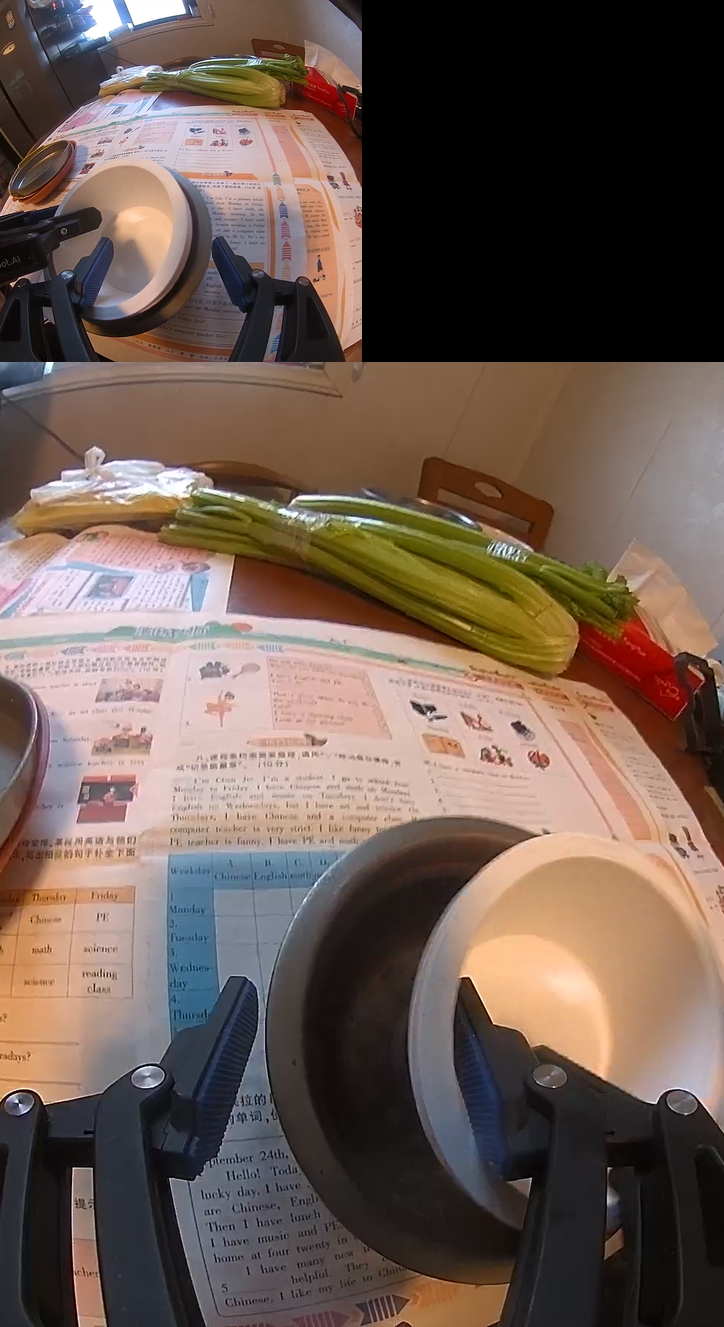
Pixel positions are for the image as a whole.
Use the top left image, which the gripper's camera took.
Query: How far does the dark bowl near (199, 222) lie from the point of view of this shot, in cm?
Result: Roughly 10.0 cm from the viewpoint.
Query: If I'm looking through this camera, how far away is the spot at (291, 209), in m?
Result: Around 0.138 m.
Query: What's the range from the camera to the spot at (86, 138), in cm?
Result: Around 32.2 cm.
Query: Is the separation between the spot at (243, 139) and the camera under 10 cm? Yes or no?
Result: no
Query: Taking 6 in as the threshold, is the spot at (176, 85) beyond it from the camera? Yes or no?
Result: yes
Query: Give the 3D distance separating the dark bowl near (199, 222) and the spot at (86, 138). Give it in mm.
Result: ~330 mm
